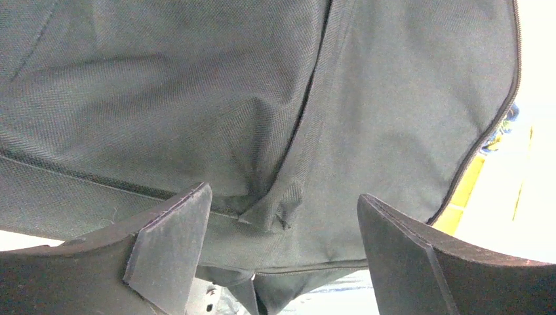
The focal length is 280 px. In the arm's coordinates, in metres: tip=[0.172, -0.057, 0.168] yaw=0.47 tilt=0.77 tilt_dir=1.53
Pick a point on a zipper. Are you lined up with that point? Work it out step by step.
Zipper: pixel (508, 102)
Spot straight below the gripper: (261, 180)
Offset right in the picture ~ 0.237 m
Offset up in the picture ~ 0.050 m
Picture right, in the arm's axes = (cos(yaw), sin(yaw)) = (cos(0.47), sin(0.47)) = (0.892, 0.453)
Picture up, in the arm's axes = (-sin(yaw), cos(yaw)) = (-0.453, 0.892)
Move = offset right * picture right + offset up * picture up = 0.237 * (0.892, 0.453) + 0.050 * (-0.453, 0.892) = (0.189, 0.152) m
Target = tip + move = (0.172, -0.057) + (0.189, 0.152) = (0.361, 0.095) m
Length of the move = sqrt(0.189**2 + 0.152**2) = 0.243 m
Lined up (within 0.02 m)? 0.243 >= 0.02, so no
